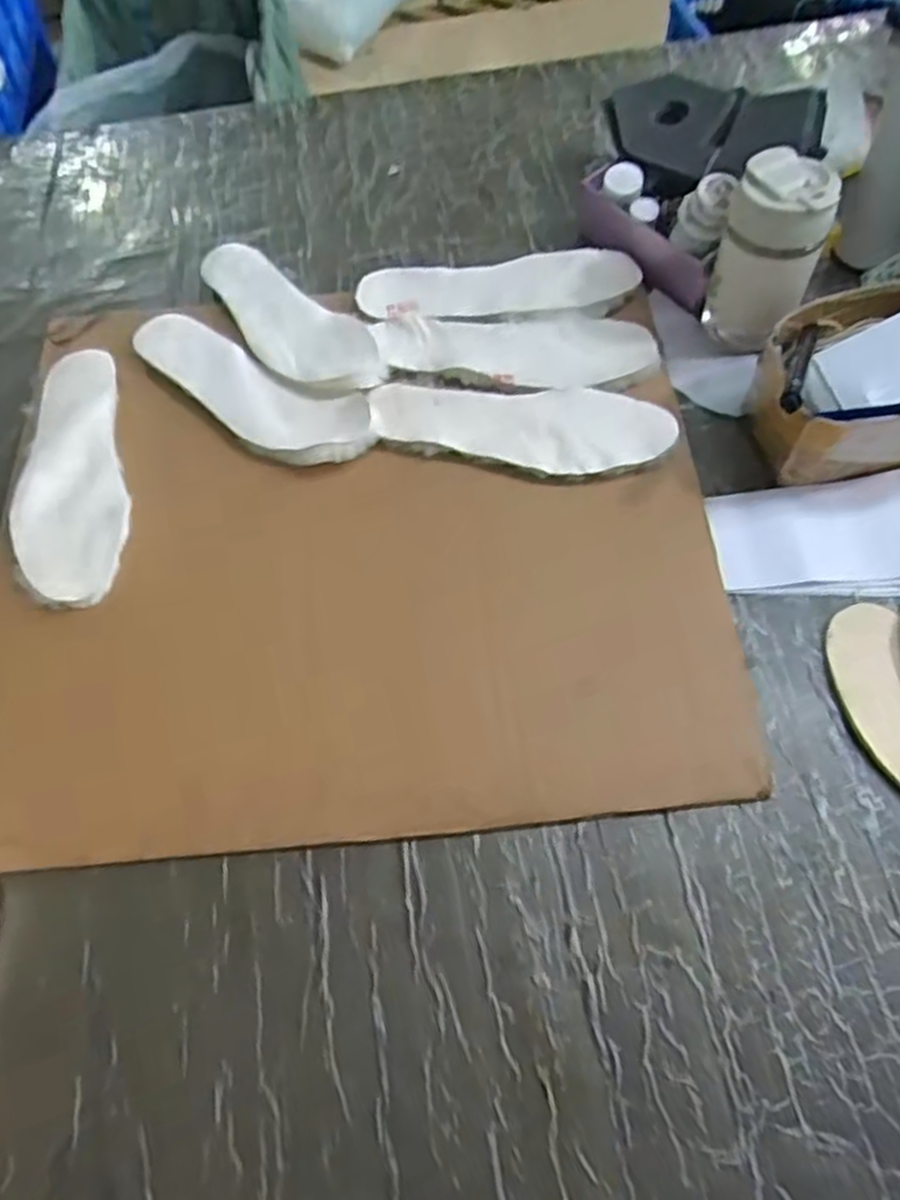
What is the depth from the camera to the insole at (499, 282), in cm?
79.5
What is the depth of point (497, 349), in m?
0.745
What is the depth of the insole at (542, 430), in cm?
70.5
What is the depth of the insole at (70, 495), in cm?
70.5
